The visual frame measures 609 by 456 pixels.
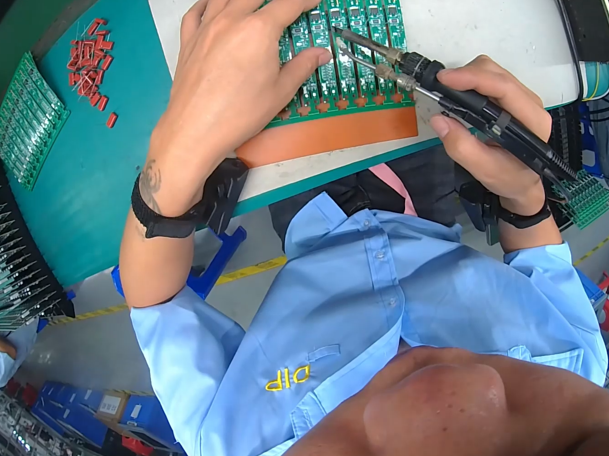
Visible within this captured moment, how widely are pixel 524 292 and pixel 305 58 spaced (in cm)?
31.2

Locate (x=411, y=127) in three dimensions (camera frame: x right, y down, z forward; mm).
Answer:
(101, -95, 241)

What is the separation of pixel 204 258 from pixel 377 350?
3.358 feet

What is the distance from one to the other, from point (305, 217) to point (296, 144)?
228 mm

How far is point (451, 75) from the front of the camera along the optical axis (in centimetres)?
13.8

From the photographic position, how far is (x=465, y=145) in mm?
161

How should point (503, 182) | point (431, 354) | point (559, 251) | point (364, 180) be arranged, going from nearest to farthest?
point (431, 354)
point (503, 182)
point (559, 251)
point (364, 180)

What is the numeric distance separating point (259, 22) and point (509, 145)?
180 millimetres

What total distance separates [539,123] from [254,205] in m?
0.264

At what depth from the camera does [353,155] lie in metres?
0.254

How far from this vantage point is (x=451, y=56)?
205 millimetres

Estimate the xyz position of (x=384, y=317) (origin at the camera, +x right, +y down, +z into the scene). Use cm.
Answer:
(8.4, 9.7, 28.2)

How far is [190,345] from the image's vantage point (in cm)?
24.5

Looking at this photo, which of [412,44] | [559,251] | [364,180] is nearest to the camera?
[412,44]

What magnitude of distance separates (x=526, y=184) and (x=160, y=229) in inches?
11.20

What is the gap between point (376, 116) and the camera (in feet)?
0.783

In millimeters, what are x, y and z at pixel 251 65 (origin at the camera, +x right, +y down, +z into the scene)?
(-33, -95, 144)

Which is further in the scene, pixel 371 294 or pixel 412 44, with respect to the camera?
pixel 371 294

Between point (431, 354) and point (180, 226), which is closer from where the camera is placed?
point (431, 354)

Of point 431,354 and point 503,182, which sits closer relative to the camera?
point 431,354

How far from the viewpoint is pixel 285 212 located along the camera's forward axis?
498 mm

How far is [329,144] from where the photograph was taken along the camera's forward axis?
0.829 ft

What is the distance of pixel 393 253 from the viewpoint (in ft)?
1.189
